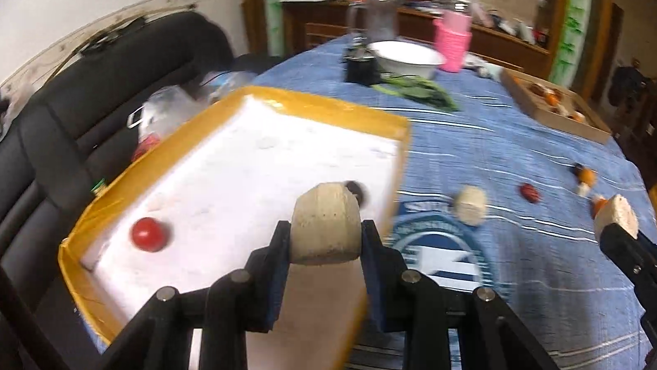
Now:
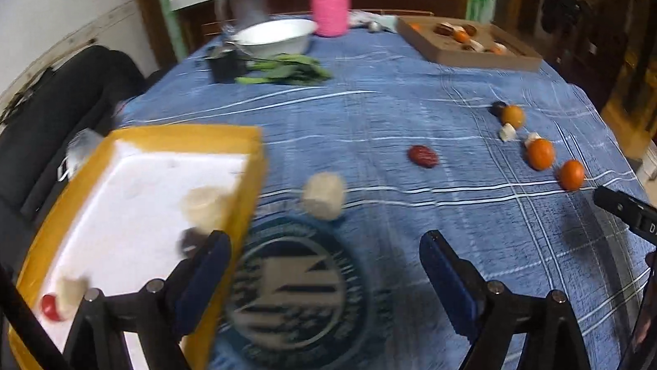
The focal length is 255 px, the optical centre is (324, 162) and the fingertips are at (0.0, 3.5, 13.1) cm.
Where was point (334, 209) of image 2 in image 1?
[480, 216]
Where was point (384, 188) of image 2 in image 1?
[506, 209]
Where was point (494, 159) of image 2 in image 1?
[572, 208]
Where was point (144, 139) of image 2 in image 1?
[283, 102]
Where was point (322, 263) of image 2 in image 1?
[466, 257]
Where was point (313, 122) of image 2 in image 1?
[448, 144]
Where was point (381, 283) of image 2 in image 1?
[505, 279]
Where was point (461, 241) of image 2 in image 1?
[551, 261]
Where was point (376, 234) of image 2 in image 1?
[503, 242]
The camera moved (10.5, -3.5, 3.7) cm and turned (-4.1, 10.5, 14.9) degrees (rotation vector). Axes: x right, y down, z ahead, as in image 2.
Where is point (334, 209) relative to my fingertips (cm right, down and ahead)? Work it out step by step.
Same point in image 1: (480, 216)
Lens distortion: too large to triangulate
Depth by eye ≈ 18.8 cm
Right of the camera = (x - centre x) × depth / focal length = (334 - 324) × 18.8 / 255 = 0.7 cm
Down from the camera = (y - centre y) × depth / focal length = (209 - 162) × 18.8 / 255 = 3.5 cm
From the fingertips = (right, down, depth) - fingertips = (0.7, 3.5, 18.8) - (0.0, 3.5, 13.1) = (0.7, 0.0, 5.7) cm
Between the fingers? no
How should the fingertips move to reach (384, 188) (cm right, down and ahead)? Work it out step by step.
Same point in image 1: (506, 209)
Lens distortion: too large to triangulate
Depth by eye ≈ 21.9 cm
Right of the camera = (x - centre x) × depth / focal length = (384 - 324) × 21.9 / 255 = 5.2 cm
Down from the camera = (y - centre y) × depth / focal length = (188 - 162) × 21.9 / 255 = 2.2 cm
From the fingertips = (right, down, depth) - fingertips = (5.2, 2.2, 21.9) - (0.0, 3.5, 13.1) = (5.2, -1.3, 8.8) cm
Between the fingers? no
